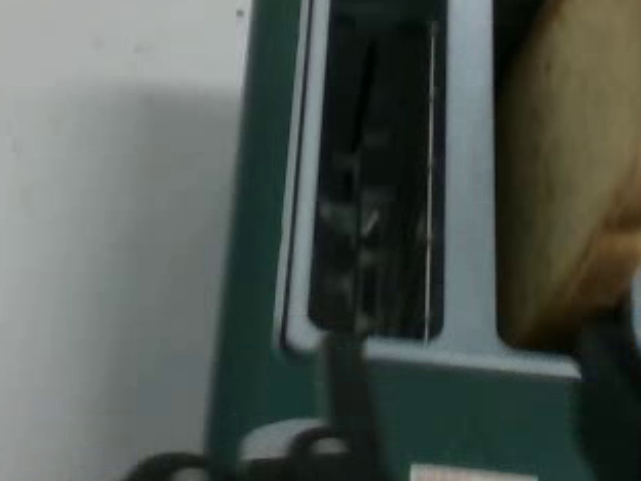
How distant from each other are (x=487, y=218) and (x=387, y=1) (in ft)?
0.326

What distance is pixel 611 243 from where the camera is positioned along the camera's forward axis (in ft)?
1.025

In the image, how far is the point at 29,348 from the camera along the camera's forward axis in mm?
480

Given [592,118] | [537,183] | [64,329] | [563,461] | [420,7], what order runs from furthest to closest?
[64,329] → [420,7] → [537,183] → [592,118] → [563,461]

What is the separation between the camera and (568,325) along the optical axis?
0.336 m

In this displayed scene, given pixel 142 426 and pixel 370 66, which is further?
pixel 142 426

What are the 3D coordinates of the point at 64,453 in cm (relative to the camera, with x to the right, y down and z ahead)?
(-9.5, 7.9, 45.9)

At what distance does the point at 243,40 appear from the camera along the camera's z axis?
566 mm

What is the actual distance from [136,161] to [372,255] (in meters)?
0.150

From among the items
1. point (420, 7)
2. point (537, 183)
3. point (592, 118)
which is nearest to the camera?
point (592, 118)

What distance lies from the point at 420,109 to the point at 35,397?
18.9 cm

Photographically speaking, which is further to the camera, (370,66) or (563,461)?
(370,66)

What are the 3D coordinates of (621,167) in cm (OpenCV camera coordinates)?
(7.3, -1.8, 30.7)

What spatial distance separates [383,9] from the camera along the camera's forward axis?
0.401 meters

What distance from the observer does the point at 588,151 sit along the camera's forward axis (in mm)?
331

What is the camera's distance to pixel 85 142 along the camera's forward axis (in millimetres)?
530

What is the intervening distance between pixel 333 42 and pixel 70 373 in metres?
0.167

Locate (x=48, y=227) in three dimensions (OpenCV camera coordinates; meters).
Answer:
(-0.112, -0.006, 0.508)

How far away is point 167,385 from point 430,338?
7.08 inches

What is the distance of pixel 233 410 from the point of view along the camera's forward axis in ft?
0.990

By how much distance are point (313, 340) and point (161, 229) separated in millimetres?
213

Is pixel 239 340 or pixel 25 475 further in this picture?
pixel 25 475

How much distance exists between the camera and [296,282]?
320mm
